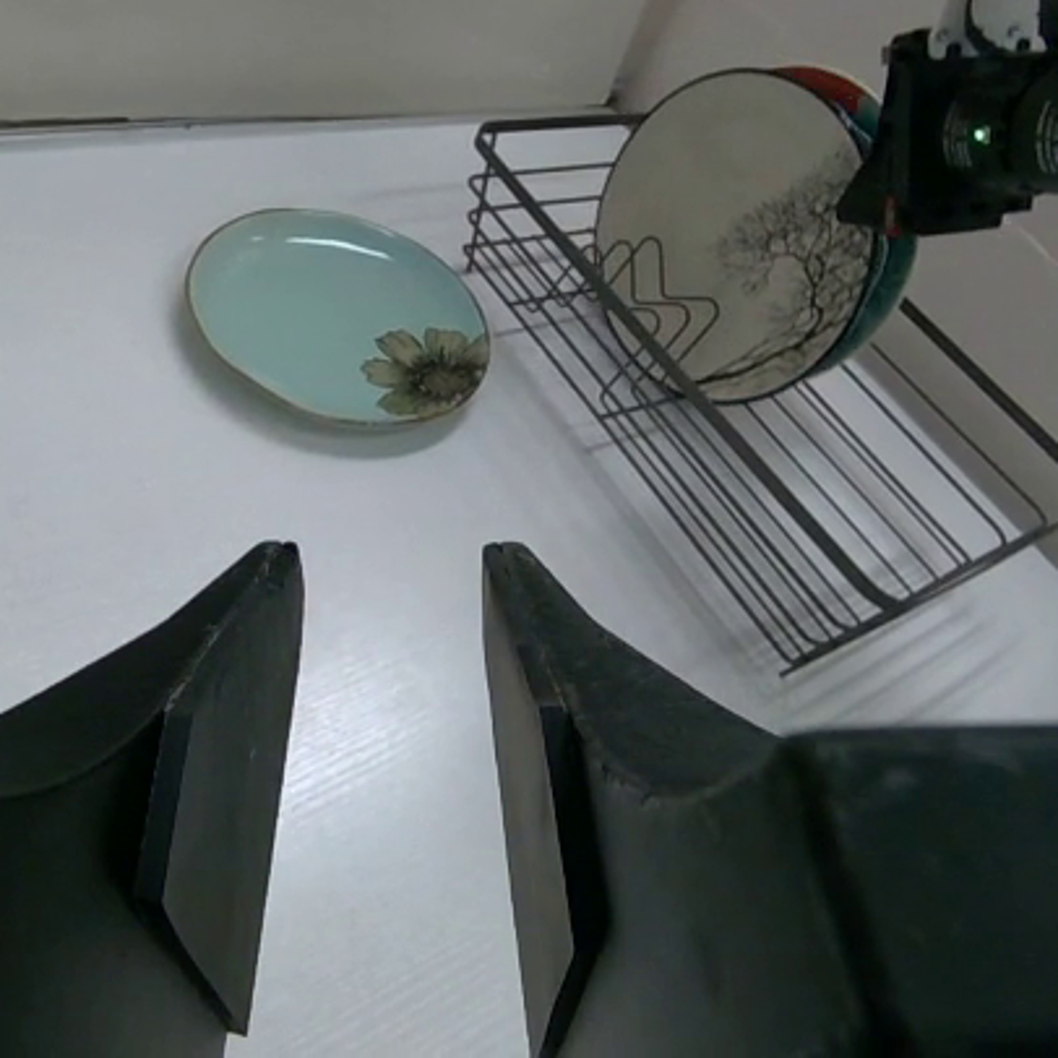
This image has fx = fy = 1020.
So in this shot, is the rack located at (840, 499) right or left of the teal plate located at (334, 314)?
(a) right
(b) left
(a) right

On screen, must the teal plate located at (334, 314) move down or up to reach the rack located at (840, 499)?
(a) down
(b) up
(a) down

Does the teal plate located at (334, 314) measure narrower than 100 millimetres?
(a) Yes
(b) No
(b) No

